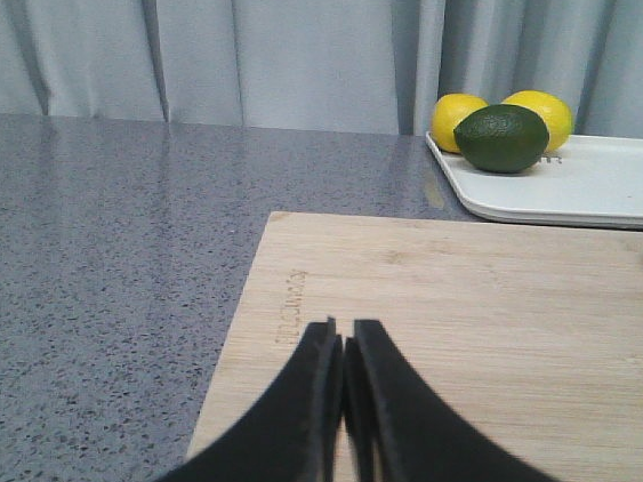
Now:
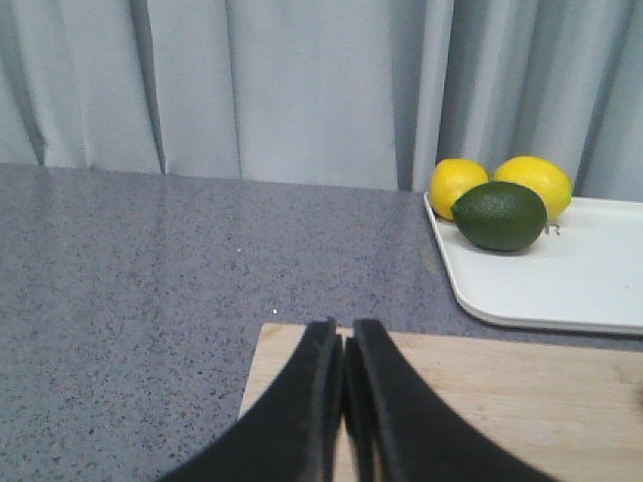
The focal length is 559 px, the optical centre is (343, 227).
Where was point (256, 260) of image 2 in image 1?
[261, 181]
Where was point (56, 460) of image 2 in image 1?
[70, 310]
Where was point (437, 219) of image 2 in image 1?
[441, 152]
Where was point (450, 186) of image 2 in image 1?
[452, 115]
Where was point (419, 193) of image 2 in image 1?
[421, 136]
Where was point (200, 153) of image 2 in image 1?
[203, 101]
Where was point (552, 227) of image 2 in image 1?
[554, 158]
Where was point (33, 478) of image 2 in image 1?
[47, 321]
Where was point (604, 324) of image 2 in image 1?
[609, 216]
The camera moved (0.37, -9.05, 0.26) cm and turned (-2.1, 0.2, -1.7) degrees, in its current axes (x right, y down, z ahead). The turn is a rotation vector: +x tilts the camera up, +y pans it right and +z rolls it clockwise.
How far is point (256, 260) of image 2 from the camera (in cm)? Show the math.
In image 1: (261, 181)
Lens distortion: small
Without the rotation = (261, 181) rotated by (2.1, -0.2, 1.7) degrees = (260, 158)
Parallax in y = 158 − 260 = -102 px
Pixels from centre = 158 − 227 = -69 px
Depth = (focal length × move down − pixels from centre × move ahead) / parallax = (559 × (-9.05) − (-69) × 0.26) / (-102) = (-5058.95 − (-17.94)) / (-102) = -5041.01 / (-102) = 49.4 cm
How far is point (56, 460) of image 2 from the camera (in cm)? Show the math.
In image 1: (70, 310)
Lens distortion: small
Without the rotation = (70, 310) rotated by (2.1, -0.2, 1.7) degrees = (67, 281)
Parallax in y = 281 − 460 = -179 px
Pixels from centre = 281 − 227 = 54 px
Depth = (focal length × move down − pixels from centre × move ahead) / parallax = (559 × (-9.05) − 54 × 0.26) / (-179) = (-5058.95 − 14.04) / (-179) = -5072.99 / (-179) = 28.3 cm
